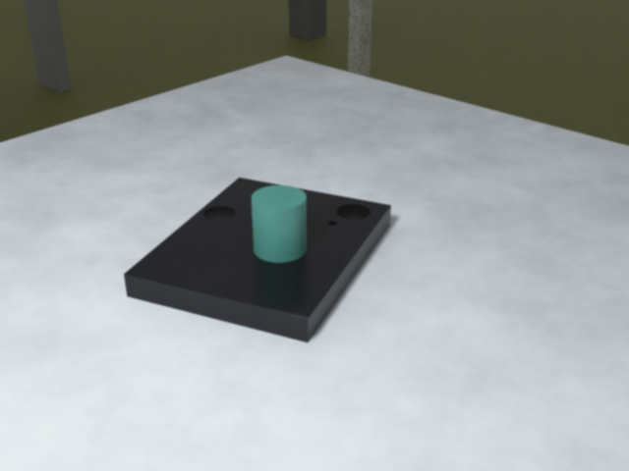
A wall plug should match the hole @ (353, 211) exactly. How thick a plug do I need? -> approx. 1.1 inches
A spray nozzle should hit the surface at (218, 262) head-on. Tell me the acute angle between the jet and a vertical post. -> approx. 0°
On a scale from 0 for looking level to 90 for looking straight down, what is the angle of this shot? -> approx. 29°
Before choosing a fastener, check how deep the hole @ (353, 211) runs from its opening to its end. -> approx. 0.2 inches
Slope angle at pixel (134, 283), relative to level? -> approx. 90°
